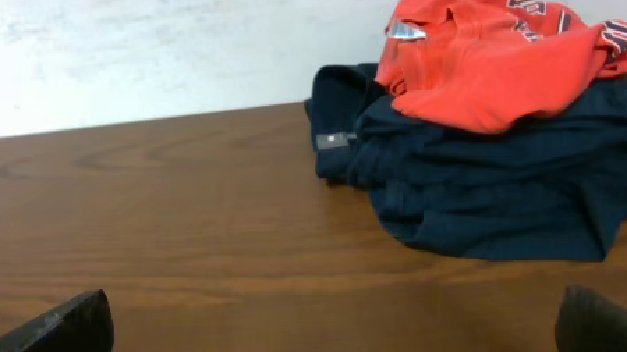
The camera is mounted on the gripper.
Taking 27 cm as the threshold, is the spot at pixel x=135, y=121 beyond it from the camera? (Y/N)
Y
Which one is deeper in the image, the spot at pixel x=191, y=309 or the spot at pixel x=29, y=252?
The spot at pixel x=29, y=252
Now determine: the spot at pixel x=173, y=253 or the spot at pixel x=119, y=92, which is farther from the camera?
The spot at pixel x=119, y=92
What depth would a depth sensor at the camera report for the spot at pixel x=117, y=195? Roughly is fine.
Approximately 48 cm
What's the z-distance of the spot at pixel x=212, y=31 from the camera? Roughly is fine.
Approximately 58 cm
